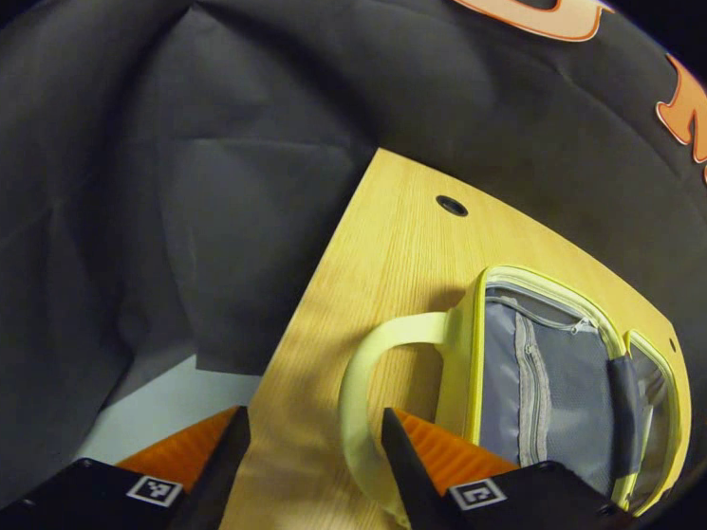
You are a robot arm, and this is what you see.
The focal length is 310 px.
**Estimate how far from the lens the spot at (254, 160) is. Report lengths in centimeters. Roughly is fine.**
About 53 cm

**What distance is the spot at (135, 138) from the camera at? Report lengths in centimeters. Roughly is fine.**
About 42 cm

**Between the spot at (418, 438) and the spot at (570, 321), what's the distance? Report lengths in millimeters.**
About 285 mm

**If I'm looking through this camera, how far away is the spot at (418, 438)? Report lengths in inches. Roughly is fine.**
About 4 in

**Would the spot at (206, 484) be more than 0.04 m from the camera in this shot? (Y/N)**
Y

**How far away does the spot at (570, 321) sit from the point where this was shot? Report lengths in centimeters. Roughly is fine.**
About 28 cm

